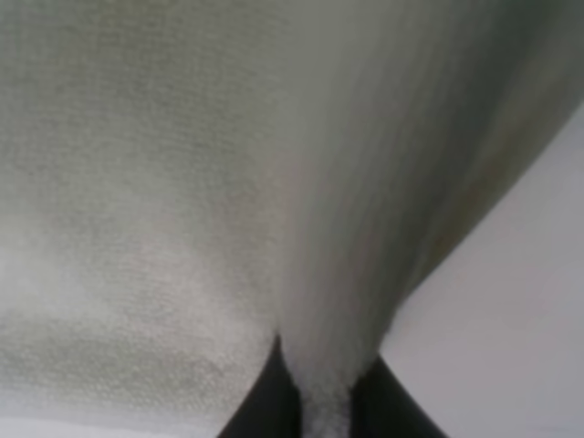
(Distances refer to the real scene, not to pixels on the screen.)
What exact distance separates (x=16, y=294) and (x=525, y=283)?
9.6 cm

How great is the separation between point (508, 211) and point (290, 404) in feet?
0.172

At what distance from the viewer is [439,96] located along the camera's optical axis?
9.4 centimetres

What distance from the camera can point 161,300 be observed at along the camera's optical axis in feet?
0.346

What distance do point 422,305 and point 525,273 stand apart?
0.81 inches

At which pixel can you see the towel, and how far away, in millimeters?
[182, 182], 97 millimeters

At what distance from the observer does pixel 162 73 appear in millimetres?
90

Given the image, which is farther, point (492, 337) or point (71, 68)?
point (492, 337)

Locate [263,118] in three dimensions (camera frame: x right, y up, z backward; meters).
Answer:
(-0.006, 0.018, -0.094)

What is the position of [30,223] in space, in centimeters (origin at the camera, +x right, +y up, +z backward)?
(-4.6, 0.0, -9.7)

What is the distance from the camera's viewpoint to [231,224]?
10.1cm

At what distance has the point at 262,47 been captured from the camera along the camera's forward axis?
0.293 ft

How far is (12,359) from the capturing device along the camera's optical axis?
0.107 meters

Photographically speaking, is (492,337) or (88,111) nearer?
(88,111)

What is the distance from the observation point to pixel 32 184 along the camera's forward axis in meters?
0.094

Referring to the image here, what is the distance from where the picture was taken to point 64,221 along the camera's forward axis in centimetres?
9.7
